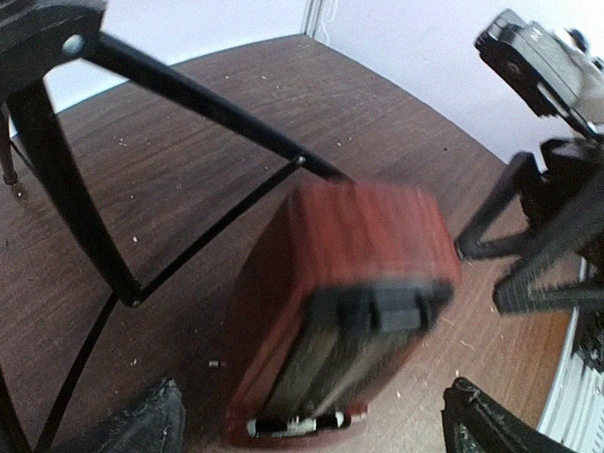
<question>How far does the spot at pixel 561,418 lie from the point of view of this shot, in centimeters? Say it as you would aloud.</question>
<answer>twenty-three centimetres</answer>
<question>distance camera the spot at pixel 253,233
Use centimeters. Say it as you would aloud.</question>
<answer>twenty-nine centimetres</answer>
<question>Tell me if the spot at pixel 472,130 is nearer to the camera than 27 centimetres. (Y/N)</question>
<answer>N</answer>
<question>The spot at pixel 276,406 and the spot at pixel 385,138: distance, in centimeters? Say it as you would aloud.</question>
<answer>thirty-eight centimetres</answer>
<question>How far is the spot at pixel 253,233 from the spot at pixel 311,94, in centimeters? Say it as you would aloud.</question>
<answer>twenty-seven centimetres</answer>
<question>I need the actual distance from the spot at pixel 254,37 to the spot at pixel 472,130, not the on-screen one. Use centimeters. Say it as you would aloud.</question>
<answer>forty-seven centimetres</answer>
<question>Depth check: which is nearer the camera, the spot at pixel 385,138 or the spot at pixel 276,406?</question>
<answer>the spot at pixel 276,406</answer>
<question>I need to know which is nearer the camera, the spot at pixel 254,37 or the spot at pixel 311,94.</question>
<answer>the spot at pixel 311,94</answer>
